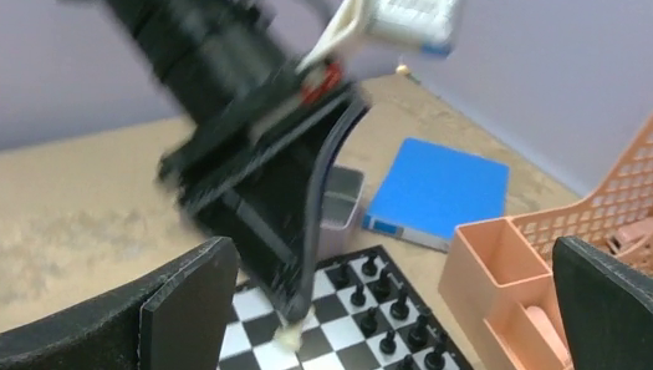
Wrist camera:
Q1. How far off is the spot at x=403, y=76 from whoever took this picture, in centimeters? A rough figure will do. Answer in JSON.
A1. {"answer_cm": 99}

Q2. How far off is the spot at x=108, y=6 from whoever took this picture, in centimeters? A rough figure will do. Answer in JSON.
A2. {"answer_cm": 26}

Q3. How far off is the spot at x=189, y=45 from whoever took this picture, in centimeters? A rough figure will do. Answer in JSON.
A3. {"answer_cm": 25}

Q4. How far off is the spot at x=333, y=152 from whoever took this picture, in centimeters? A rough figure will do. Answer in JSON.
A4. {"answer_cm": 26}

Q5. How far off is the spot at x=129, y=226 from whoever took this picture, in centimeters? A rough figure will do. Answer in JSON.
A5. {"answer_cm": 62}

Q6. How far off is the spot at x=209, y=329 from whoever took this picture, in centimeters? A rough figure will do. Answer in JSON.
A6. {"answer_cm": 13}

